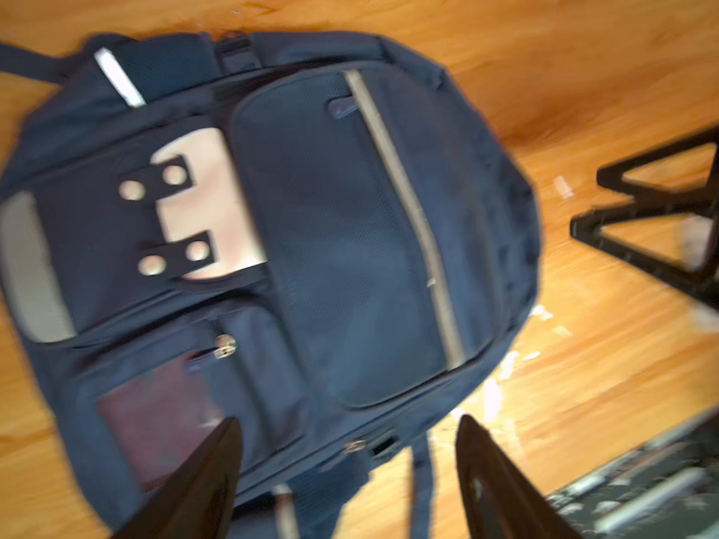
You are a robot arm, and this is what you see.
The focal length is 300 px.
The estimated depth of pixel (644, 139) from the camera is 39.9 cm.
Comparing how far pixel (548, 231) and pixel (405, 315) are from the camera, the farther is pixel (548, 231).
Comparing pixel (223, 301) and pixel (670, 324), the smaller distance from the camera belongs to pixel (223, 301).
